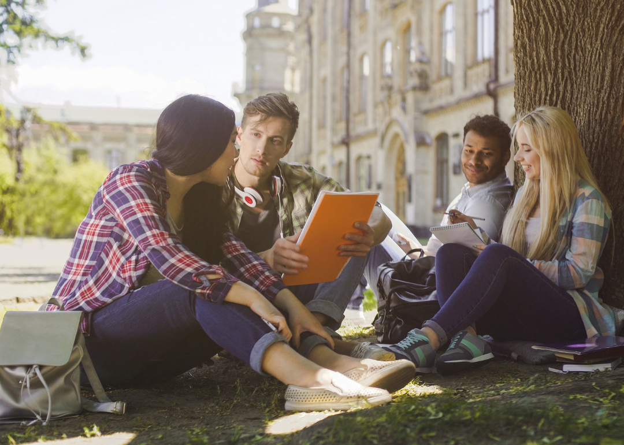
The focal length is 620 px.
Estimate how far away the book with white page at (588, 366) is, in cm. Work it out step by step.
Opposite edges: (562, 370), (620, 363)
Real size ≈ 28.4 cm
Apparent size = √((620 - 562)² + (370 - 363)²) = 58 px
Depth = focal length × real size / apparent size = 620 × 28.4 / 58 = 303.6 cm
